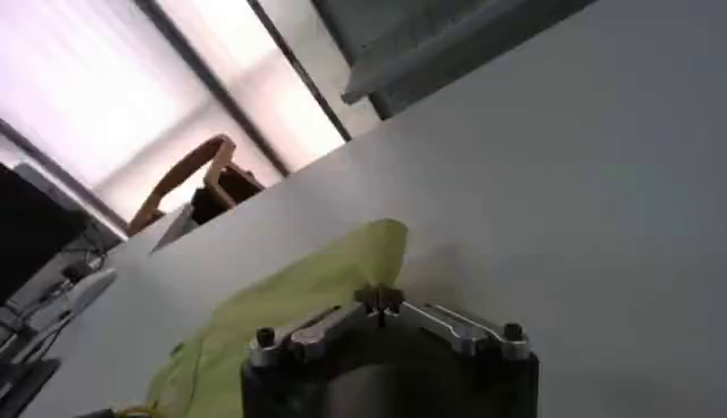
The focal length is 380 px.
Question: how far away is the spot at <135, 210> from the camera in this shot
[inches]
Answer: 92.7 inches

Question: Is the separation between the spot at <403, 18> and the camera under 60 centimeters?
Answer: Nope

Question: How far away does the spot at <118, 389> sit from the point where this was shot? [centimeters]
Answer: 43.1 centimeters

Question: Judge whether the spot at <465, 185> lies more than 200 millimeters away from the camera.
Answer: Yep

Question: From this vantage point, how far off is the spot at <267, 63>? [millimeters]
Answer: 1645 millimeters

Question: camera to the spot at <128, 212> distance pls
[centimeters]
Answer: 237.7 centimeters

